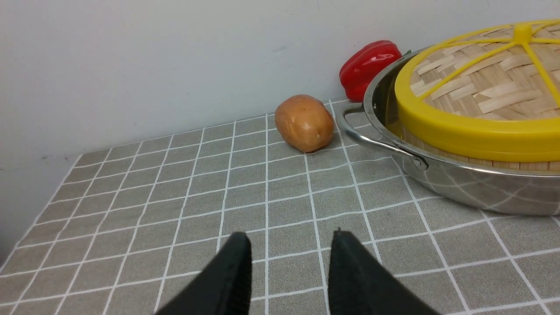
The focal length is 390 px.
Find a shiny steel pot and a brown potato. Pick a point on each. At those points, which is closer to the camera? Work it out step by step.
Shiny steel pot: at (491, 188), depth ~ 28.3 cm
Brown potato: at (304, 121), depth ~ 43.4 cm
Compare the depths: 28.3 < 43.4
Answer: shiny steel pot
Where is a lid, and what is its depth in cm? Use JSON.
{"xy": [477, 85], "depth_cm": 30.7}
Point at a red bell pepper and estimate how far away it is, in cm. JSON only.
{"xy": [379, 53], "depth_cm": 48.7}
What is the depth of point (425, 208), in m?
0.344
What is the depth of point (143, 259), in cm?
37.5
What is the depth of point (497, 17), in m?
0.514
